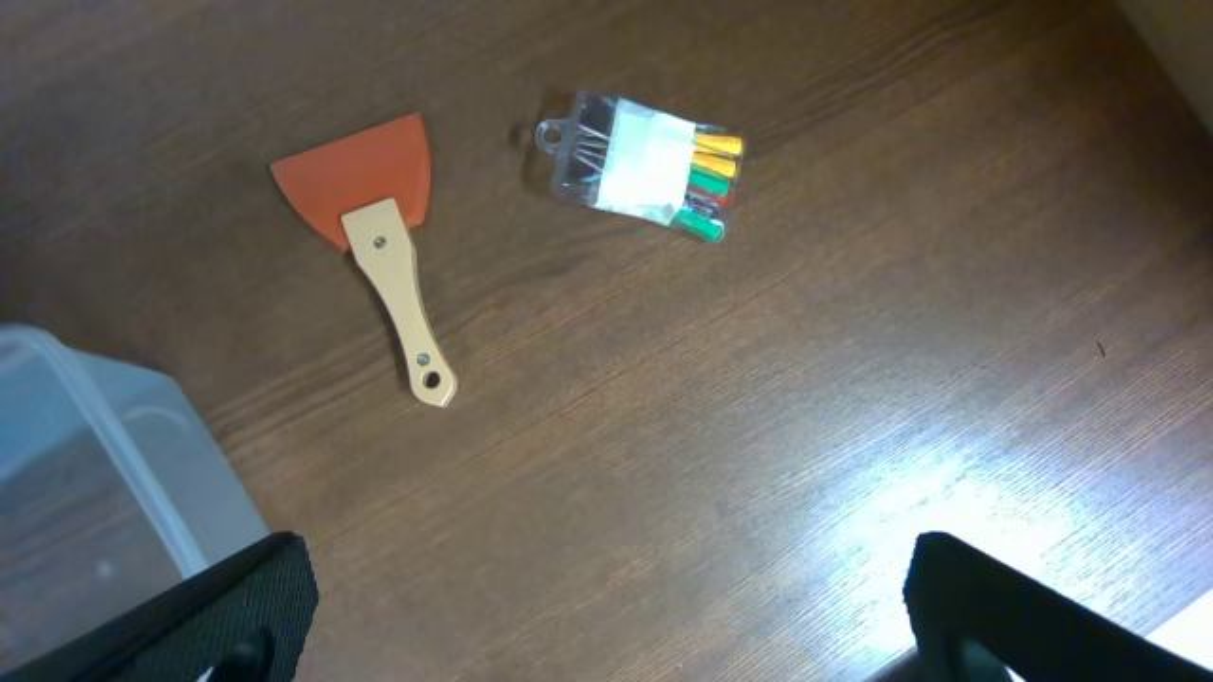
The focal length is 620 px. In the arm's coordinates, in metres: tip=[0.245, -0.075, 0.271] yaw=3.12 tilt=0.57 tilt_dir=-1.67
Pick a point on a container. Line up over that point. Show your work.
Container: at (99, 540)
Where the gripper would land: (579, 459)
Offset right in the image ~ -0.281 m
Offset up in the image ~ -0.050 m
Image right, in the arm's axes = (cos(yaw), sin(yaw)) = (cos(3.12), sin(3.12)) = (-1.000, 0.022)
Image up, in the arm's axes = (-sin(yaw), cos(yaw)) = (-0.022, -1.000)
Move = offset right * image right + offset up * image up = -0.281 * (-1.000, 0.022) + (-0.050) * (-0.022, -1.000) = (0.282, 0.044) m
Target = tip + move = (0.245, -0.075) + (0.282, 0.044) = (0.527, -0.031) m
Length of the move = sqrt(0.282**2 + 0.044**2) = 0.285 m
Lined up already (within 0.02 m)? 0.285 >= 0.02, so no
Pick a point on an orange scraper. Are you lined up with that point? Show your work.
Orange scraper: at (355, 182)
Where the gripper would land: (579, 459)
Offset right in the image ~ -0.144 m
Offset up in the image ~ 0.170 m
Image right, in the arm's axes = (cos(yaw), sin(yaw)) = (cos(3.12), sin(3.12)) = (-1.000, 0.022)
Image up, in the arm's axes = (-sin(yaw), cos(yaw)) = (-0.022, -1.000)
Move = offset right * image right + offset up * image up = -0.144 * (-1.000, 0.022) + 0.170 * (-0.022, -1.000) = (0.140, -0.173) m
Target = tip + move = (0.245, -0.075) + (0.140, -0.173) = (0.385, -0.248) m
Length of the move = sqrt(0.140**2 + (-0.173)**2) = 0.223 m
Lined up (within 0.02 m)? 0.223 >= 0.02, so no
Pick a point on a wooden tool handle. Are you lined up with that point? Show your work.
Wooden tool handle: at (381, 245)
Where the gripper would land: (579, 459)
Offset right in the image ~ -0.121 m
Offset up in the image ~ 0.127 m
Image right, in the arm's axes = (cos(yaw), sin(yaw)) = (cos(3.12), sin(3.12)) = (-1.000, 0.022)
Image up, in the arm's axes = (-sin(yaw), cos(yaw)) = (-0.022, -1.000)
Move = offset right * image right + offset up * image up = -0.121 * (-1.000, 0.022) + 0.127 * (-0.022, -1.000) = (0.118, -0.130) m
Target = tip + move = (0.245, -0.075) + (0.118, -0.130) = (0.363, -0.205) m
Length of the move = sqrt(0.118**2 + (-0.130)**2) = 0.176 m
Lined up (within 0.02 m)? 0.176 >= 0.02, so no
